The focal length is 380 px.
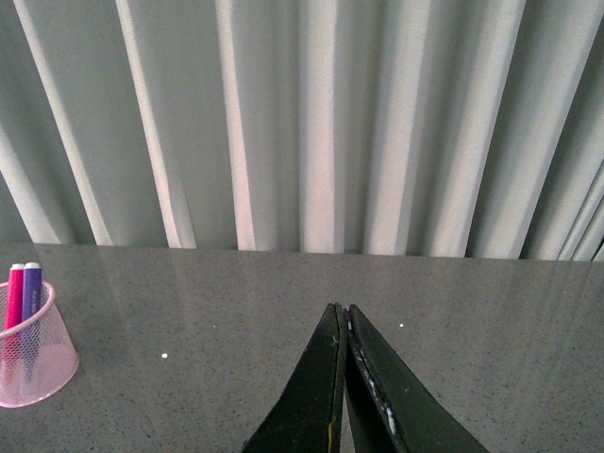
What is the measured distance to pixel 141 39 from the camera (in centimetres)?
47.9

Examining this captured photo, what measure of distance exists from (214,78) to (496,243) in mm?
517

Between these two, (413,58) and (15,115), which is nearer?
(413,58)

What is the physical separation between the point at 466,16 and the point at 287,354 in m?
0.478

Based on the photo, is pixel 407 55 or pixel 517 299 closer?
pixel 407 55

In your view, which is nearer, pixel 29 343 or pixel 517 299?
pixel 29 343

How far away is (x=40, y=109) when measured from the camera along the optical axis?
57.9cm

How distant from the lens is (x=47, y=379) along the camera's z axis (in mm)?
388

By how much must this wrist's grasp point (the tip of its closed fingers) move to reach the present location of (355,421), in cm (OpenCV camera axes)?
(0.4, 1.9, -1.8)

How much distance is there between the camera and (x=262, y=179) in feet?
1.963

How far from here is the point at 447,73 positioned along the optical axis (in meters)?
0.520

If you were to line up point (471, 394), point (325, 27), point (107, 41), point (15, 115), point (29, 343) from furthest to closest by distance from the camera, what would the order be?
point (15, 115)
point (107, 41)
point (325, 27)
point (471, 394)
point (29, 343)

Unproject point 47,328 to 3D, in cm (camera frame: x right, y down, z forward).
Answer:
(-25.5, 9.8, 37.3)

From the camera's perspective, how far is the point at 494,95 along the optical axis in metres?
0.482

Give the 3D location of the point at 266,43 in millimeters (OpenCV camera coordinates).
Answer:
(-49, -254, 507)

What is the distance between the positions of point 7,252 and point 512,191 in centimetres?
84.4

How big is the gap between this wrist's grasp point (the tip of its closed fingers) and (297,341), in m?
0.378

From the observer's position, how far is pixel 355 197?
0.626m

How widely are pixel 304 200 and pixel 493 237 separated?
0.317 metres

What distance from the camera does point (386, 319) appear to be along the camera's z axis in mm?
496

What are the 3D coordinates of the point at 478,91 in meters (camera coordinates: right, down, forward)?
(0.230, -0.184, 0.490)

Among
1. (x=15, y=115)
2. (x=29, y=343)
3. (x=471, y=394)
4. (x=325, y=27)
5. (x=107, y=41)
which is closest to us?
(x=29, y=343)

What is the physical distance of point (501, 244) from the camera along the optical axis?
2.029ft

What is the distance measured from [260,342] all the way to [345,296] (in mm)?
145

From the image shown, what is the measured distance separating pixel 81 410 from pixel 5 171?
43.3cm

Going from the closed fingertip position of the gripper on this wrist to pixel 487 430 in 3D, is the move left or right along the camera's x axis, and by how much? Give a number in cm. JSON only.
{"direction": "right", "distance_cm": 17.0}

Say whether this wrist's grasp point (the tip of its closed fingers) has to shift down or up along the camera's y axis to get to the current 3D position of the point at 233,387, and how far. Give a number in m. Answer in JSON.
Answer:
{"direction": "down", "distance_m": 0.145}
